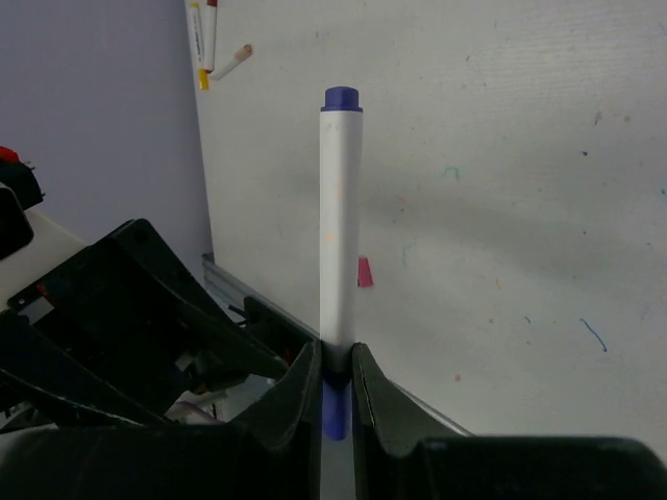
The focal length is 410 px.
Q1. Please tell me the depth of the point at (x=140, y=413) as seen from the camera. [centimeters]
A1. It's 18.6 cm away.

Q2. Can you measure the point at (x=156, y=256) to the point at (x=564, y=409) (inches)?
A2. 11.5 in or so.

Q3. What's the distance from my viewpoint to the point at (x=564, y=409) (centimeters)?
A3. Around 29.1 cm.

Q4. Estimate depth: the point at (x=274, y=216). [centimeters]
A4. The camera is 56.9 cm from the point at (x=274, y=216).

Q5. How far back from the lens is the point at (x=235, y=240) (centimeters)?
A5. The camera is 69.8 cm from the point at (x=235, y=240).

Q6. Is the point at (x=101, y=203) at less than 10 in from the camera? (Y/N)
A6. N

